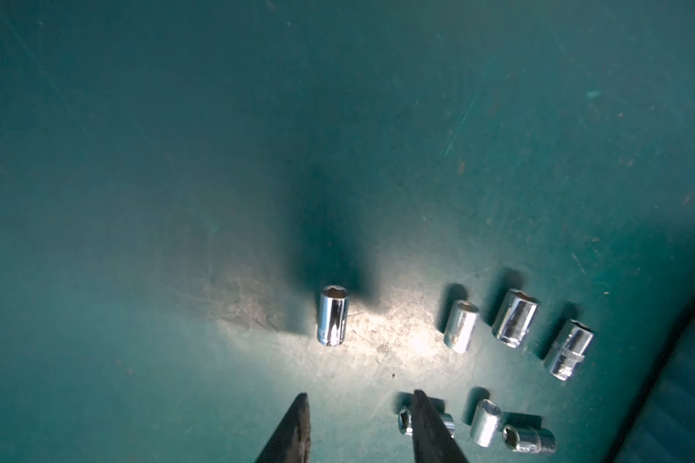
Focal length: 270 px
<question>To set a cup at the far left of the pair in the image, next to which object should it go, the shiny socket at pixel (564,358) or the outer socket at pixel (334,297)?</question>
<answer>the outer socket</answer>
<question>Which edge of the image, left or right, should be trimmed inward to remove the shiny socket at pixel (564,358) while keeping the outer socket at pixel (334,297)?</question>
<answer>right</answer>
